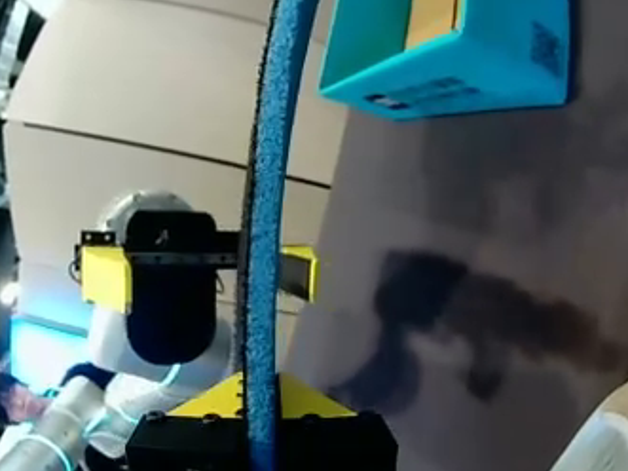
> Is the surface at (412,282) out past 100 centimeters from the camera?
no
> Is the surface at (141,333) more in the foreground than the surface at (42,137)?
yes
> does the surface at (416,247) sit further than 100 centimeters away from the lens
no
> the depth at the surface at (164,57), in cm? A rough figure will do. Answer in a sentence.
The surface at (164,57) sits about 146 centimeters away.
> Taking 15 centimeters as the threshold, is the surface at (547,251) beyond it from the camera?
yes
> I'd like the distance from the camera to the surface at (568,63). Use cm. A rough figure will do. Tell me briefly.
Around 30 centimeters.
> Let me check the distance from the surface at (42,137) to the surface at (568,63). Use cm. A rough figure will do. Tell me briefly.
164 centimeters
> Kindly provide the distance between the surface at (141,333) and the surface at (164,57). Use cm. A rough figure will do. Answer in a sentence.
They're about 153 centimeters apart.
